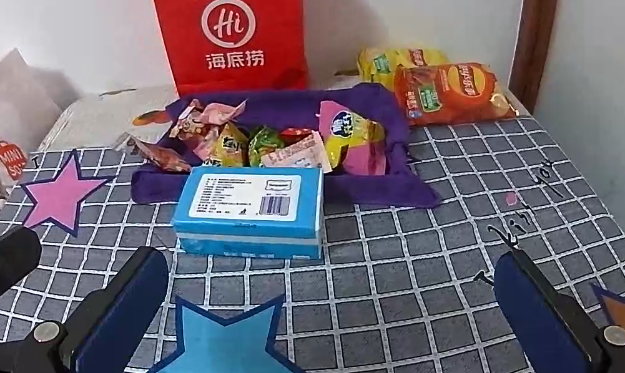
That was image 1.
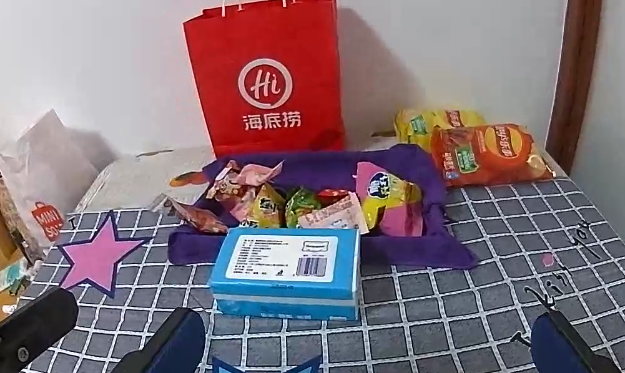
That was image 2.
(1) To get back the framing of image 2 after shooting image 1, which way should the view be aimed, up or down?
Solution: Up
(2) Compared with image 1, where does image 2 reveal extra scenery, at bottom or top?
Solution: Top
